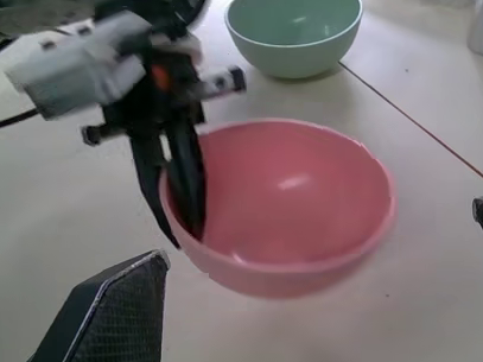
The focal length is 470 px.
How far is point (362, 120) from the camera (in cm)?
41.7
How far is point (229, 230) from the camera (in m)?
0.28
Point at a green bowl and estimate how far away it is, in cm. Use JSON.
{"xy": [294, 21], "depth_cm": 49.9}
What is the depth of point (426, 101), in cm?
43.4
